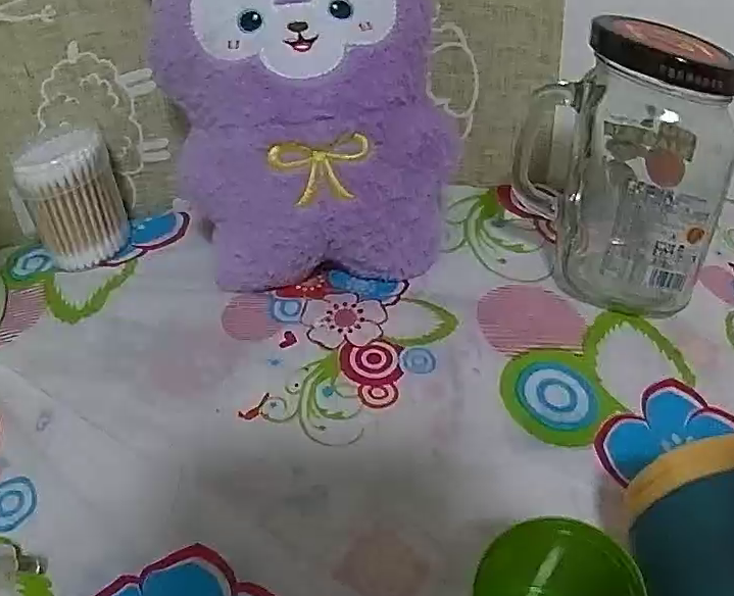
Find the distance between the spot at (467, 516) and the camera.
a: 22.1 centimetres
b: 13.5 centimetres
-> a
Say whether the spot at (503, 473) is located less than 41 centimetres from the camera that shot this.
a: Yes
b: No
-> a
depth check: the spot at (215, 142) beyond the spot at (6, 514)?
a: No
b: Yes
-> b
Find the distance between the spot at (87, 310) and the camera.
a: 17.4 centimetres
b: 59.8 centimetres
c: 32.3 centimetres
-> c
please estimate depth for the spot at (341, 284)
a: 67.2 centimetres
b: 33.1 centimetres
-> b
